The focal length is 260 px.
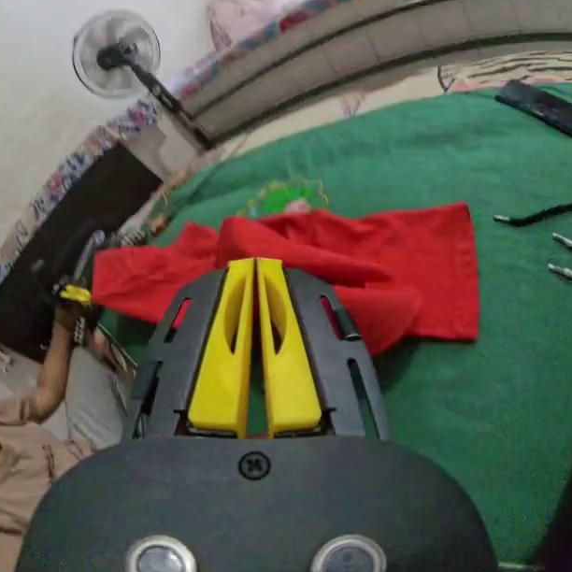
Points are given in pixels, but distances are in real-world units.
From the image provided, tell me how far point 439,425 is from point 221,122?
2.022 metres

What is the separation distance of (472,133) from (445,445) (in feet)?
1.718

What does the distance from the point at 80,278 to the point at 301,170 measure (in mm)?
849

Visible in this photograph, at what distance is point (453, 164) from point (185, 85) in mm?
1825

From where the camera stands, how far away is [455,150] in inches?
15.52

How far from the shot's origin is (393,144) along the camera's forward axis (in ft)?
1.620

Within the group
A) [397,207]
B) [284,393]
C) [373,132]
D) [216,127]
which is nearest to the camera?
[284,393]

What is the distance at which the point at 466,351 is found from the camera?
260mm

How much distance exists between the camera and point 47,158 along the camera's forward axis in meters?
1.066

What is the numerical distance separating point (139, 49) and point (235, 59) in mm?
561

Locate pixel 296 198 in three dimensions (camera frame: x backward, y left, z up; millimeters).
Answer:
(-595, -27, 206)

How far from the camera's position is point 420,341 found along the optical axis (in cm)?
29.8

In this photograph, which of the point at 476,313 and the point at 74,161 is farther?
the point at 74,161

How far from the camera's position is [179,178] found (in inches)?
49.36

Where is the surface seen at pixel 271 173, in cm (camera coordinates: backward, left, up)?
(-72.2, 3.9, 33.2)

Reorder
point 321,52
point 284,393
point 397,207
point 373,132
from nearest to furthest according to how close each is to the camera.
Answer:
point 284,393 → point 397,207 → point 373,132 → point 321,52

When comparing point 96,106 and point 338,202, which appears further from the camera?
point 96,106

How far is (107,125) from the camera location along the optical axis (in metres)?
1.233

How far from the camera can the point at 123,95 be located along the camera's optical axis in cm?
107.6

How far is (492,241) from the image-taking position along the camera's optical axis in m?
0.293

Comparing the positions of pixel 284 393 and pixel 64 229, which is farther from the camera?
pixel 64 229

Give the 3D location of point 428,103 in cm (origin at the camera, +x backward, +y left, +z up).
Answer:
(-48.1, -35.6, 42.7)

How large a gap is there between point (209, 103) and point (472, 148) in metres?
1.741
